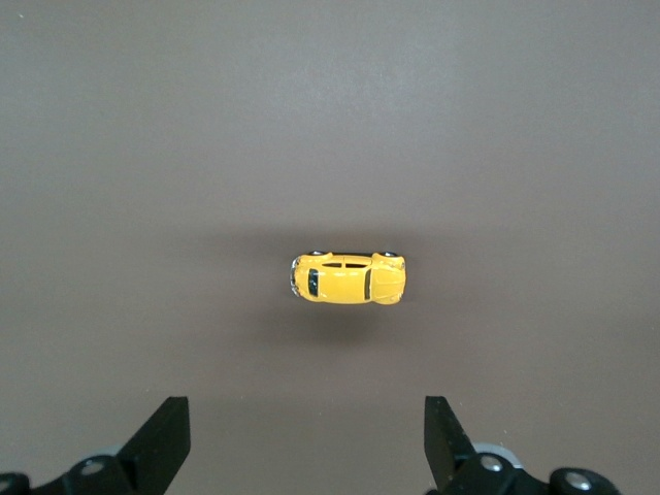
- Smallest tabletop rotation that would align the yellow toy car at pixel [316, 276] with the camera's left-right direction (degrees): 1
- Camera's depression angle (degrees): 77
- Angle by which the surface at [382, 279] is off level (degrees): 9
